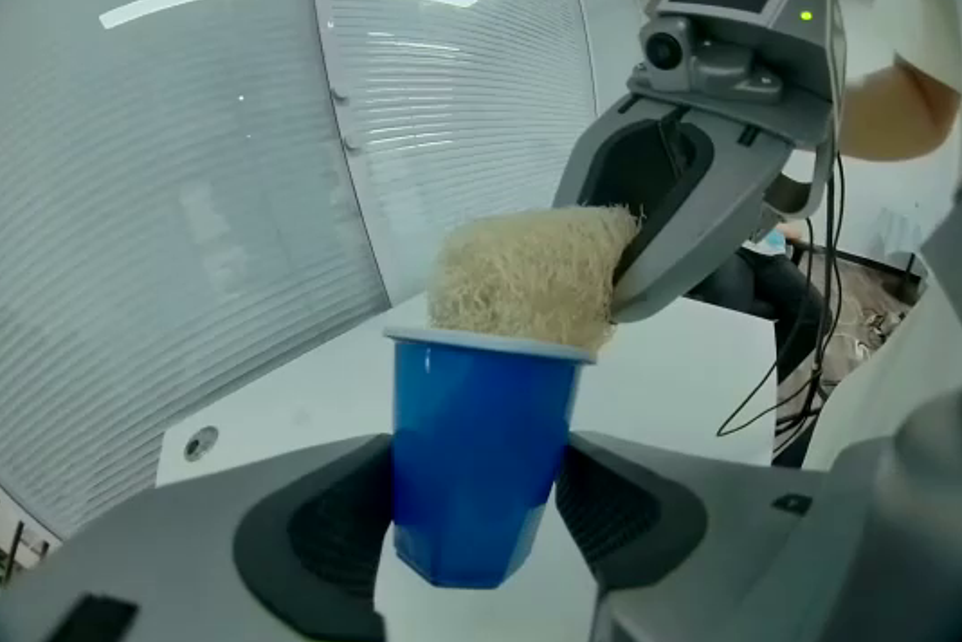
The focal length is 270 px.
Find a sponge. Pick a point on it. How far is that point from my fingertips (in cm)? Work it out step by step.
Where the fingertips would meet: at (491, 420), depth ~ 11.0 cm
Sponge: at (528, 273), depth ~ 7.8 cm
Ahead = object depth - fingertip depth = 7.8 - 11.0 = -3.2 cm
Right of the fingertips ~ 0.8 cm
Down from the fingertips ~ -6.0 cm
Distance = sqrt(ahead**2 + right**2 + down**2) = sqrt((-3.2)**2 + 0.8**2 + (-6.0)**2) = 6.8 cm
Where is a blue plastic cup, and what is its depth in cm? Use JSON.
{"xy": [483, 404], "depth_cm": 8.2}
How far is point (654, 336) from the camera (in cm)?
32.6
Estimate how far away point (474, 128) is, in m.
0.593
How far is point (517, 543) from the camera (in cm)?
8.3
